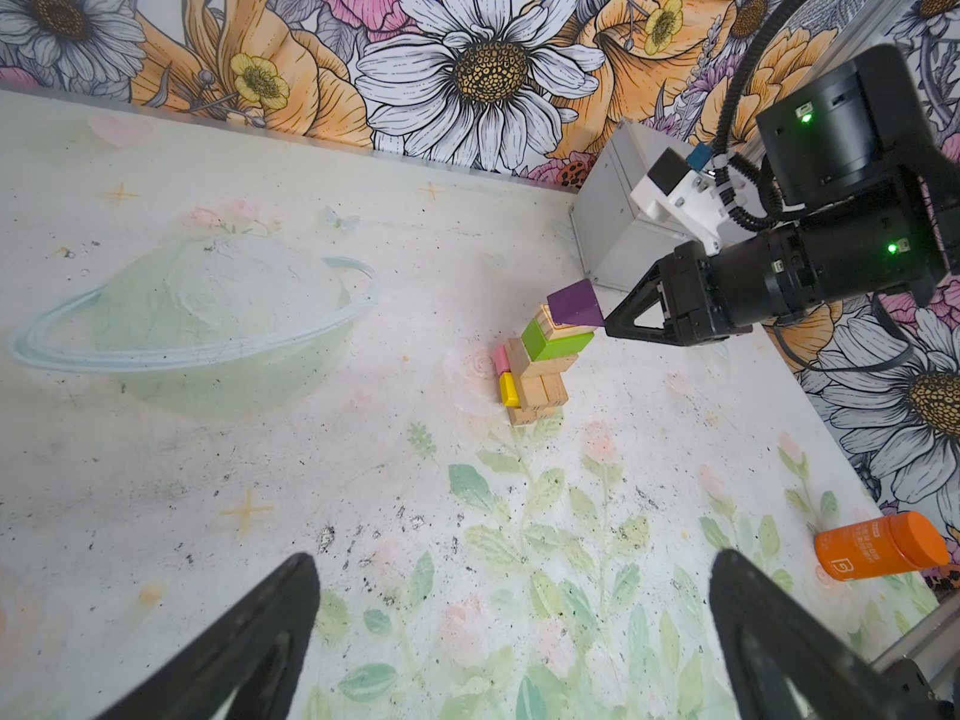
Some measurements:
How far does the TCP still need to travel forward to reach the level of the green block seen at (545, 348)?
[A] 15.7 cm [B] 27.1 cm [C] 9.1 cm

[B]

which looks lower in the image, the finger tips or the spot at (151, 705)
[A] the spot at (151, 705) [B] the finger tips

[A]

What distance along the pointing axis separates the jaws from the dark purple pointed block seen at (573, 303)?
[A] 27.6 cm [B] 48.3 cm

[A]

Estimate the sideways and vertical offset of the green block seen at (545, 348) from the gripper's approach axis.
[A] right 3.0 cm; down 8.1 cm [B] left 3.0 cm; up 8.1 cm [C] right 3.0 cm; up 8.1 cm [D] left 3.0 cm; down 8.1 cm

[A]

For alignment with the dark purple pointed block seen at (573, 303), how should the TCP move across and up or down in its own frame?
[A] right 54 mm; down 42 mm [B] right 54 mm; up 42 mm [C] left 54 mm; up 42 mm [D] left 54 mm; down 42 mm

[A]

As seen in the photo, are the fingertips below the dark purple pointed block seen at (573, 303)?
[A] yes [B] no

[A]

